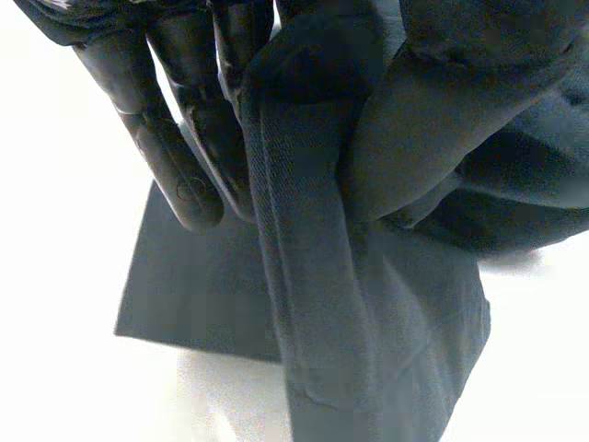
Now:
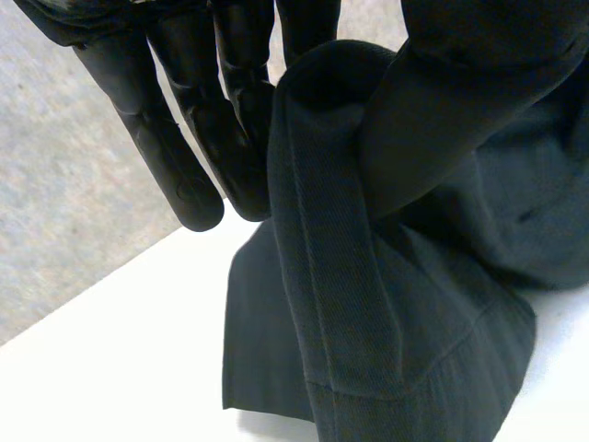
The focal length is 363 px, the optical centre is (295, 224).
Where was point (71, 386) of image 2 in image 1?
out of view
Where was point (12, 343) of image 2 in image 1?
out of view
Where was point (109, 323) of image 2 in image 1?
[19, 233]
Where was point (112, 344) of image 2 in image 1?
[11, 255]
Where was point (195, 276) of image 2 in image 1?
[135, 215]
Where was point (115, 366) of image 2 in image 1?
[3, 278]
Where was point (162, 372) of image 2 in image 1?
[53, 298]
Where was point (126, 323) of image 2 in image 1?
[38, 239]
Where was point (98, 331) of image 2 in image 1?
[1, 238]
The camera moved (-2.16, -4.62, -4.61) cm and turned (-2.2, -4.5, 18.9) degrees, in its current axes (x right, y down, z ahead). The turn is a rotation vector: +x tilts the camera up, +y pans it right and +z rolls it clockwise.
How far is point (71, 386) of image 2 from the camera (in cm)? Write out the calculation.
In image 1: out of view, so can't triangulate
Estimated depth ≈ 46.4 cm
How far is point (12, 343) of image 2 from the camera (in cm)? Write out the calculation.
In image 1: out of view, so can't triangulate
Estimated depth ≈ 58.4 cm
